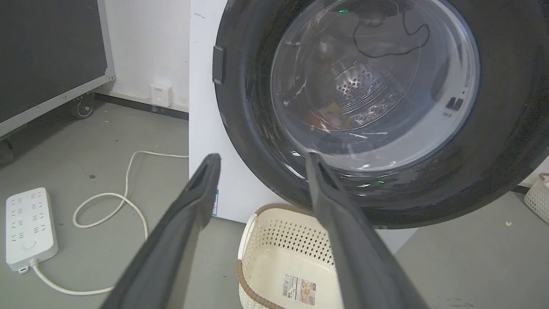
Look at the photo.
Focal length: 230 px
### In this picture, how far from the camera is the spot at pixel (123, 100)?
1.112 meters

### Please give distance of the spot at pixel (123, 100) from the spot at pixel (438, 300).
1.493 meters

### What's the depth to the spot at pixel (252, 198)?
0.599 meters

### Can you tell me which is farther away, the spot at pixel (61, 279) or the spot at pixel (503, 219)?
The spot at pixel (503, 219)

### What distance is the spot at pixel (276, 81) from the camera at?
0.432 meters

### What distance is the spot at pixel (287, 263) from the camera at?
0.619 meters

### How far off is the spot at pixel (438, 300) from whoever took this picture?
0.623 meters

